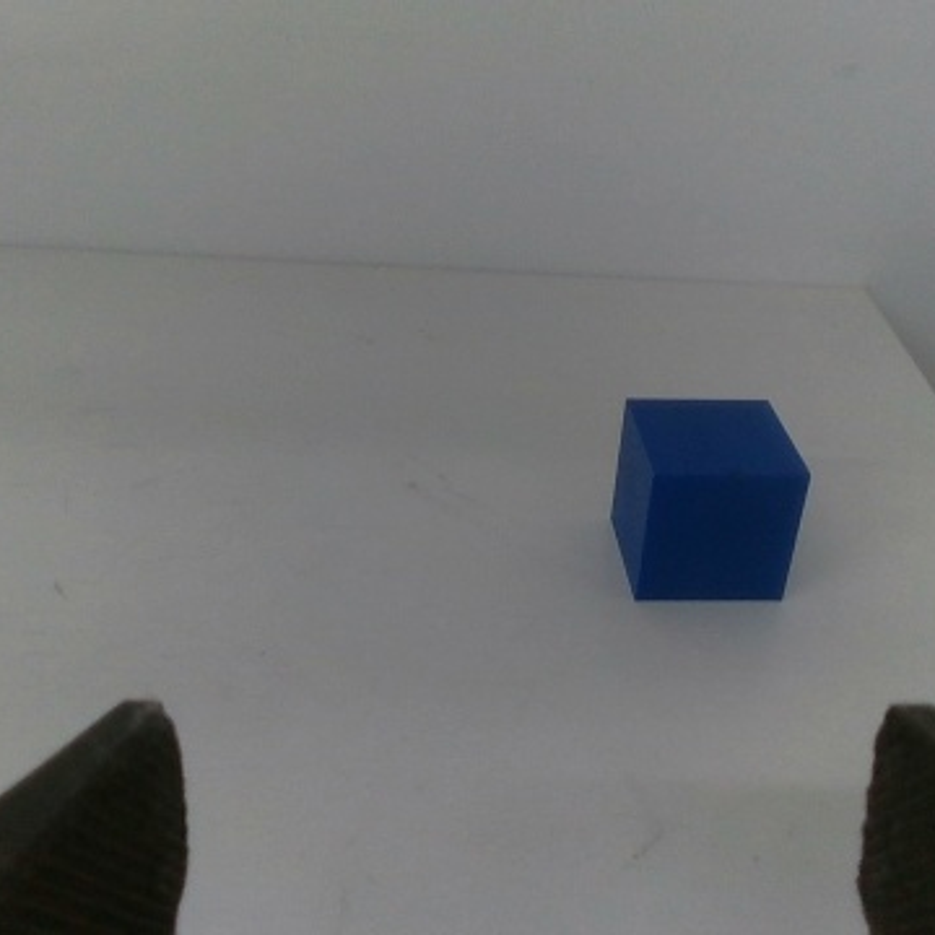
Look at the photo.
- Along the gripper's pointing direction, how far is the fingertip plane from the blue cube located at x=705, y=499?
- About 25.4 cm, forward only.
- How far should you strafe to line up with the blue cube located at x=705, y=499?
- Around 6.8 cm to the right.
